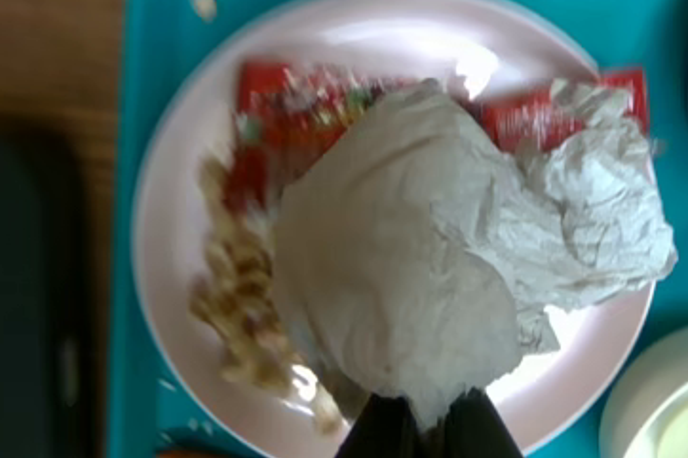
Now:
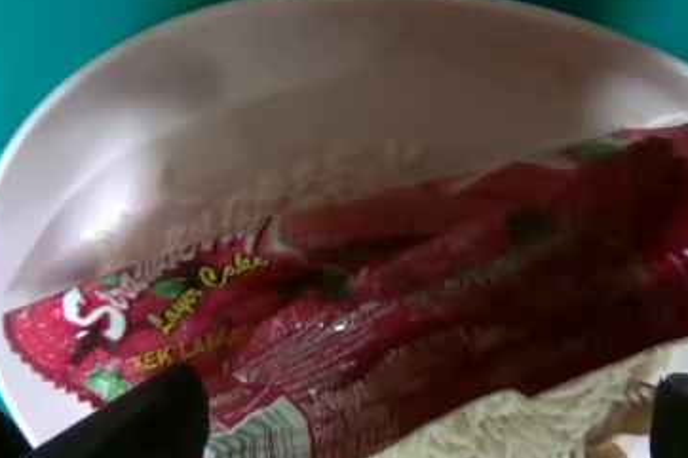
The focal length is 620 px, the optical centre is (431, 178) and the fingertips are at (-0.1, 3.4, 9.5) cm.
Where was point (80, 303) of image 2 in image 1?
[292, 87]
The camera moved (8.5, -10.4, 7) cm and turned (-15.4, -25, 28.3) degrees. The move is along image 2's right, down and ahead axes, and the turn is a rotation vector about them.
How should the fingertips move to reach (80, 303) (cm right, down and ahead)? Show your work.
In image 1: (292, 87)
Lens distortion: small
Corrected for the turn = (292, 87) rotated by (15.4, 25, -28.3) degrees = (486, -72)
Disparity in x = 486 - 80 = 406 px
Pixels from centre = 486 - 431 = 55 px
Depth = (focal length * move right - pixels from centre * move ahead) / disparity = (620 * 8.5 - 55 * 7) / 406 = (5270 - 385) / 406 = 4885 / 406 = 12.0 cm
Right of the camera = (x - centre x) * depth / focal length = (80 - 431) * 12.0 / 620 = -6.8 cm
Down from the camera = (y - centre y) * depth / focal length = (303 - 178) * 12.0 / 620 = 2.4 cm
Offset = (right, down, depth) - fingertips = (-6.8, 2.4, 12.0) - (-0.1, 3.4, 9.5) = (-6.7, -1.0, 2.5) cm
Between the fingers? no
